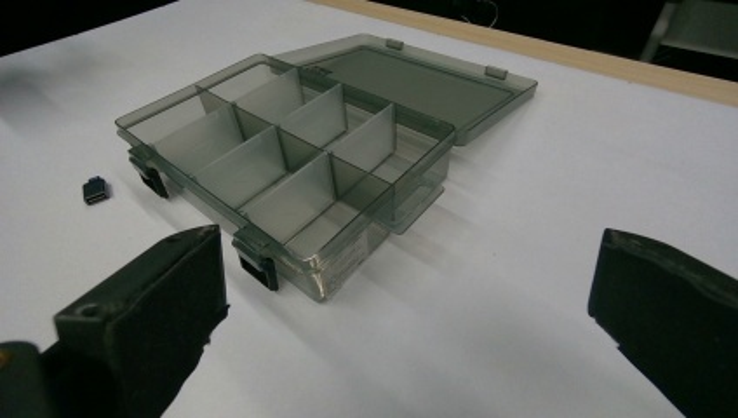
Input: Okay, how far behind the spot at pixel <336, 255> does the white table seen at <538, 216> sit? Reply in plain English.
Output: Depth difference is 2.0 in.
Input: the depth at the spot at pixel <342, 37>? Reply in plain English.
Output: 17.2 in or so.
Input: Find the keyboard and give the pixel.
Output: This photo doesn't show any keyboard.
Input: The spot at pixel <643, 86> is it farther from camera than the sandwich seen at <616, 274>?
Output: The camera can't see the sandwich from here.
